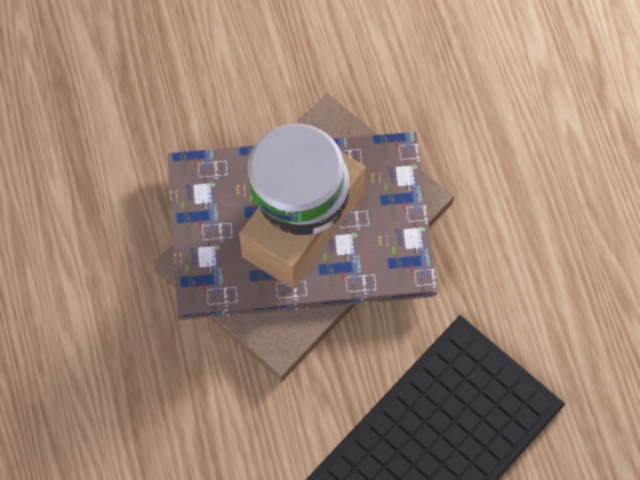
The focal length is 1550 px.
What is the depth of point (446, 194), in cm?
151.9
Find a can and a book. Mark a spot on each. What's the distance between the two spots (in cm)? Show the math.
Can: pixel (295, 173), depth: about 136.7 cm
Book: pixel (345, 268), depth: about 147.5 cm
Difference across the image: about 9.7 cm
Depth difference = 147.5 - 136.7 = 10.8 cm
Distance = sqrt(difference across the image^2 + depth difference^2) = sqrt(9.7^2 + 10.8^2) = 14.5 cm
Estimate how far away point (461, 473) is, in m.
1.423
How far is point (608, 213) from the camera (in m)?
1.533
